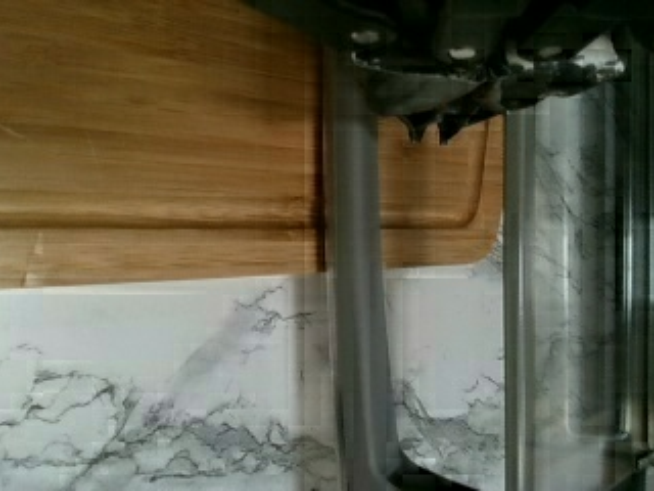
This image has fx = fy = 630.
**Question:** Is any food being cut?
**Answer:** no, none is visible

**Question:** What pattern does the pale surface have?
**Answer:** grey marble veining

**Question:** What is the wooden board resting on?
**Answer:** a marble-patterned surface

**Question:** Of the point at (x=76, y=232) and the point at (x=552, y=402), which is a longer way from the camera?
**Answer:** point at (x=552, y=402)

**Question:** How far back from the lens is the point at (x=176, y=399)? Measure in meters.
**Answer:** 0.199

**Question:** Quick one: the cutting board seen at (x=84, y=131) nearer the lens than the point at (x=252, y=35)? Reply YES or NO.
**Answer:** YES

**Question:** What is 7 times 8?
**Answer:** Seven times eight is 56.

